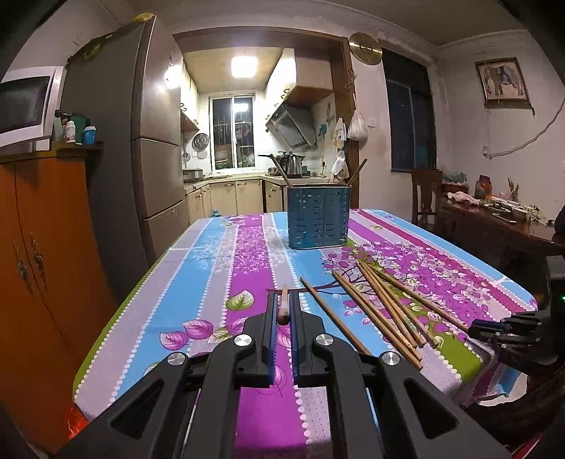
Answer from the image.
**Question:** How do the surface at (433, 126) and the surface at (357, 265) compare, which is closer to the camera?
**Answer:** the surface at (357, 265)

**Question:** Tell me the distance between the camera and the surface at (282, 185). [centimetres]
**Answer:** approx. 185.2 cm

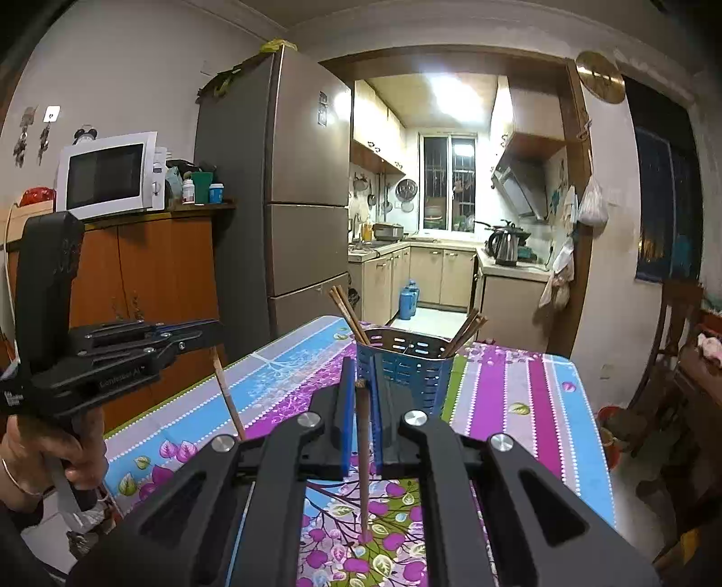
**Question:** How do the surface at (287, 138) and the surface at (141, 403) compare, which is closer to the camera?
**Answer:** the surface at (141, 403)

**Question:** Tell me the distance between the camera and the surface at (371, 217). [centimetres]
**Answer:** approx. 331.8 cm

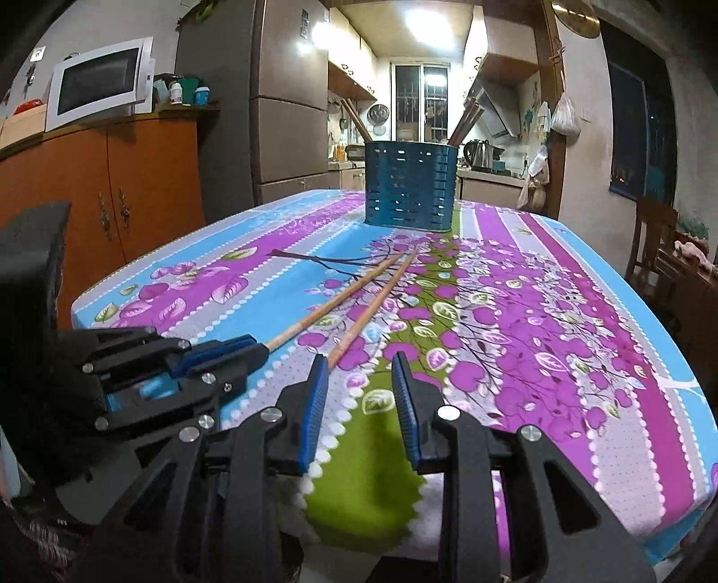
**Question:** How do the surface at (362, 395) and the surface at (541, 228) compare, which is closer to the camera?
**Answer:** the surface at (362, 395)

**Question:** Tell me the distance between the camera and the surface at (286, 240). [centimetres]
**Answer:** approx. 38.6 cm

